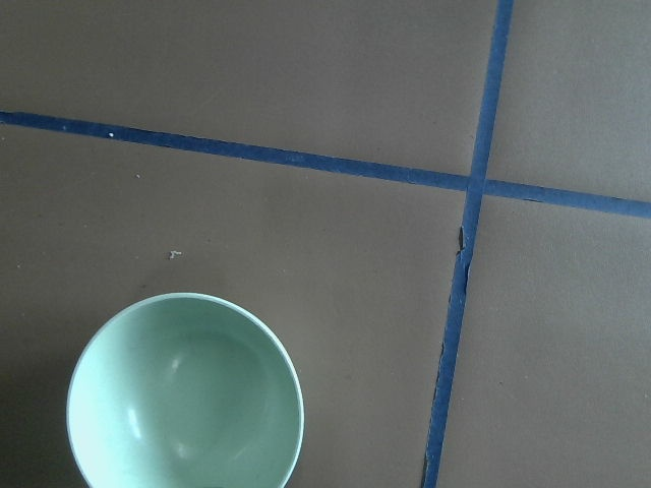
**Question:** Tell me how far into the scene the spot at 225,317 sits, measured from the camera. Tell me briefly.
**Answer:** I'd estimate 284 millimetres.

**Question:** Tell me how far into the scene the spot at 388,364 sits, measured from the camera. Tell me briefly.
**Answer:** I'd estimate 306 millimetres.

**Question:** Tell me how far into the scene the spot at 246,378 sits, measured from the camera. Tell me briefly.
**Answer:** I'd estimate 302 millimetres.

